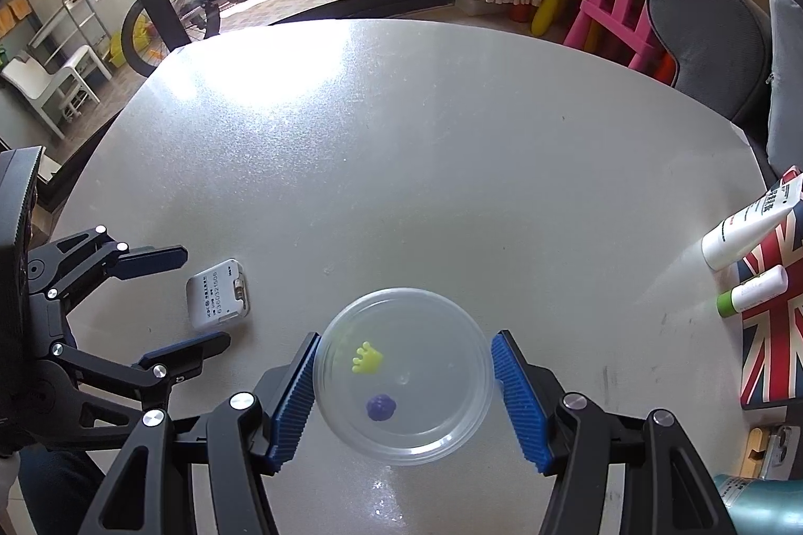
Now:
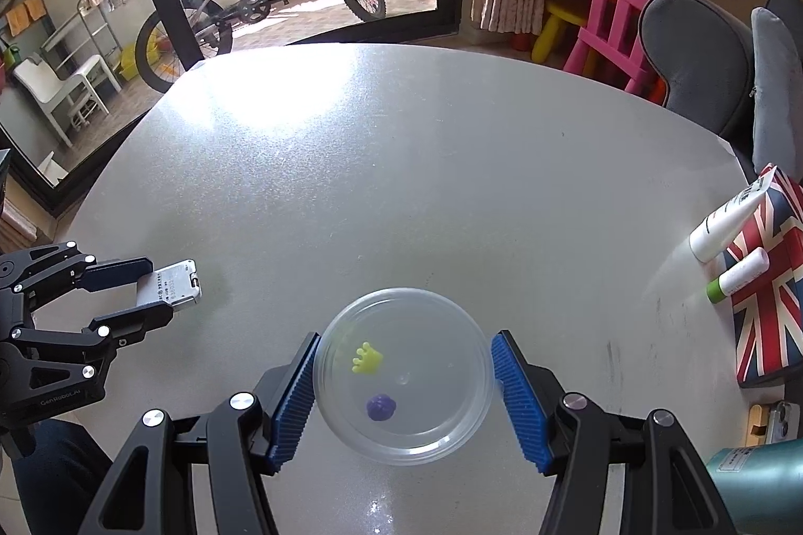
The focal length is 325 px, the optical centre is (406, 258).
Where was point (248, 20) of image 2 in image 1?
[236, 0]
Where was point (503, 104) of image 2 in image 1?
[495, 83]
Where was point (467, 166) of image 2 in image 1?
[450, 159]
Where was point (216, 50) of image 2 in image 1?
[203, 32]
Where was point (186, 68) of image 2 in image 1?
[170, 51]
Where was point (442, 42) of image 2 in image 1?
[438, 15]
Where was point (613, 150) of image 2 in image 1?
[620, 137]
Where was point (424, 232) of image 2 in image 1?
[398, 240]
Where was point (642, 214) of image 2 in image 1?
[651, 214]
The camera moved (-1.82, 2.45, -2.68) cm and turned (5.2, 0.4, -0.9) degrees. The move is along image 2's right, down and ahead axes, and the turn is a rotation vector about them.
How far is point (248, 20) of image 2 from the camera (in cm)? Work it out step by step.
Match in image 1: (236, 0)
Lens distortion: too large to triangulate
Depth by eye ~ 101.6 cm
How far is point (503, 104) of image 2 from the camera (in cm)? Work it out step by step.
Match in image 1: (495, 83)
Lens distortion: too large to triangulate
Depth by eye ~ 28.2 cm
